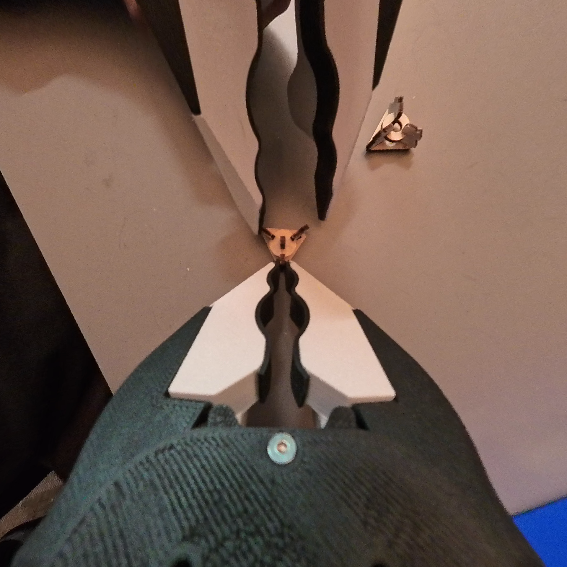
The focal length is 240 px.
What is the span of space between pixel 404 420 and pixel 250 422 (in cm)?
14.0

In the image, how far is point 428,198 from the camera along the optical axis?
16.2 centimetres

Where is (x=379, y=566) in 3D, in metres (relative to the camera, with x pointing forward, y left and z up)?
(0.038, -0.015, -0.045)

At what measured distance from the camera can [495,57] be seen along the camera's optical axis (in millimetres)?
157

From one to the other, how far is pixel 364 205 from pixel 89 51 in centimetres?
21.1

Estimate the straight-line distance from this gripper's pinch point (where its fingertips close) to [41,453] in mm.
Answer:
298

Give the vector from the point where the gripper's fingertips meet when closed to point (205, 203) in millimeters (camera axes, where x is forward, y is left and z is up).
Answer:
(11, 54, 41)

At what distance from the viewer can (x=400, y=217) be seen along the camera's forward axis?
16.3 cm

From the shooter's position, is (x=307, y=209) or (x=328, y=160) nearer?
(x=328, y=160)

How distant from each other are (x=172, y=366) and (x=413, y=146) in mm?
185

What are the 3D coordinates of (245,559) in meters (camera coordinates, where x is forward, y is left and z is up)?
(0.037, 0.006, -0.043)

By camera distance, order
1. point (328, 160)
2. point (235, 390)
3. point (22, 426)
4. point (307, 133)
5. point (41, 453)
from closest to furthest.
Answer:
point (235, 390)
point (328, 160)
point (307, 133)
point (22, 426)
point (41, 453)

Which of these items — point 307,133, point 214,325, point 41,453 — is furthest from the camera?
point 41,453

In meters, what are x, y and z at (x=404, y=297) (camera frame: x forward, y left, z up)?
(0.166, -0.084, -0.010)

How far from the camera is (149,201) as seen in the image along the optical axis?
163 millimetres

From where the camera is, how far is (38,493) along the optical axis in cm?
72.5

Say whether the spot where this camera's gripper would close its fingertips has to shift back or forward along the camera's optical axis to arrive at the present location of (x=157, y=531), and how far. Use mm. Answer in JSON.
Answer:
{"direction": "back", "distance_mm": 113}

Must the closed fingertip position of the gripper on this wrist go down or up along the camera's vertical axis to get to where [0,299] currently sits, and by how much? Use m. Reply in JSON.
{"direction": "down", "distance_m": 0.026}

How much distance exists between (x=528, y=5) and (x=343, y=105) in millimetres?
175

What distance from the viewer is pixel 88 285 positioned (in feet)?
0.545

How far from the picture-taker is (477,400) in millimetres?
168

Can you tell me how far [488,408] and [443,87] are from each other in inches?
8.76

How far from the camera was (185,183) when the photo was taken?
16.3 cm

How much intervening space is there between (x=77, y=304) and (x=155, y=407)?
0.508 ft

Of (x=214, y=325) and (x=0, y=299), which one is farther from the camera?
(x=0, y=299)

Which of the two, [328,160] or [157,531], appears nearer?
[157,531]

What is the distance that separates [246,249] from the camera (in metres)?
0.165
